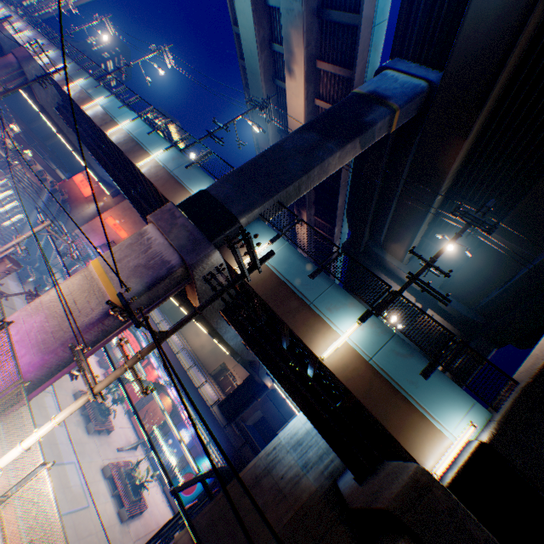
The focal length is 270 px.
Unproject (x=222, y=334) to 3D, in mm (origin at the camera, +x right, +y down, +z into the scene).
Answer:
(-3008, 3779, 16453)

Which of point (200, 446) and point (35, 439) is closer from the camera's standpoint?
point (35, 439)

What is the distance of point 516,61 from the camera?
12883 mm

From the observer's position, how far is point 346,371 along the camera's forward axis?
898cm

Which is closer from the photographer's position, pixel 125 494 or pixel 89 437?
pixel 125 494

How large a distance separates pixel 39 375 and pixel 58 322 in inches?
77.0

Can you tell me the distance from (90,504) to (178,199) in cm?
2030

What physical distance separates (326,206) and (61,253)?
2670 centimetres

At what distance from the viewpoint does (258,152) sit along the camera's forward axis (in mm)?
35469

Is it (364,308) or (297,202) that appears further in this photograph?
(297,202)

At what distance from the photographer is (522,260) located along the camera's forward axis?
56.4ft

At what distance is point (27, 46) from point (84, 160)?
40488mm

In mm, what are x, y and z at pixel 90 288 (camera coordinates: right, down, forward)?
(-7480, 683, 11211)

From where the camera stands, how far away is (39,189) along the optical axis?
35906 mm

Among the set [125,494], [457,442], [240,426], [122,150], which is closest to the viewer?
[457,442]

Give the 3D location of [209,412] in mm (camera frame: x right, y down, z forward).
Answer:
(-6442, 14505, 28047)

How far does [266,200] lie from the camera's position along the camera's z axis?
497 inches

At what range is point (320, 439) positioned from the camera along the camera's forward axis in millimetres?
15570

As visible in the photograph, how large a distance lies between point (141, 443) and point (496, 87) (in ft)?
120

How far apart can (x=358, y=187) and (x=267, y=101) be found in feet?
33.9

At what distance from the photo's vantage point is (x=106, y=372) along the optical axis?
30516mm

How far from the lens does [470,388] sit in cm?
815

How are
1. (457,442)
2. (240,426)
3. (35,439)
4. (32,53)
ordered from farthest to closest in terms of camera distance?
(240,426)
(32,53)
(457,442)
(35,439)
